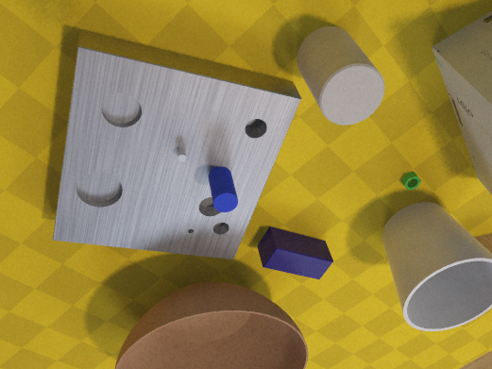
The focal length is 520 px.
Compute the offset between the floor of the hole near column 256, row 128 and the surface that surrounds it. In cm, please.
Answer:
1.5 cm.
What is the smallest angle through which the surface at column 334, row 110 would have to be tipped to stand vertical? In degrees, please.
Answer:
90°.
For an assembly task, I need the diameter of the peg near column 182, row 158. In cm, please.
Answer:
0.6 cm.
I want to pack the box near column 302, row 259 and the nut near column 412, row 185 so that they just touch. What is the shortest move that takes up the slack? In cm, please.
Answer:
8.2 cm.
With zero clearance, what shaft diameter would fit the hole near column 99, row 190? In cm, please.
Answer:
3.0 cm.
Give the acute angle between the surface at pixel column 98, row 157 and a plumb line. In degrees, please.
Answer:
90°.
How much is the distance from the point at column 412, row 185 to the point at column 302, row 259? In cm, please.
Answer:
10.8 cm.
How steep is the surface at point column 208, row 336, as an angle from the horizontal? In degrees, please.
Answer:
1°.
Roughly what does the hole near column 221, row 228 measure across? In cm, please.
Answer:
1.2 cm.
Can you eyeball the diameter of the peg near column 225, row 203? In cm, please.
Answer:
1.6 cm.
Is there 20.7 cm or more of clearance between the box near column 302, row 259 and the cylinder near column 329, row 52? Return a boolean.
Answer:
False
